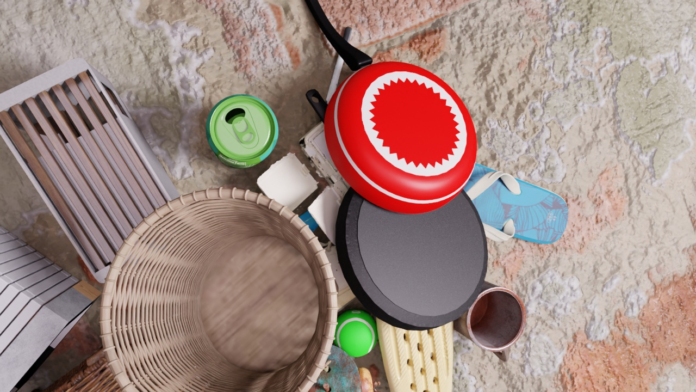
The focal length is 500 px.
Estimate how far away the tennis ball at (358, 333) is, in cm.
71.1
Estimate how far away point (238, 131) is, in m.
0.587
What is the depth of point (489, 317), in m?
0.686
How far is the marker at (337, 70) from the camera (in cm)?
72.0
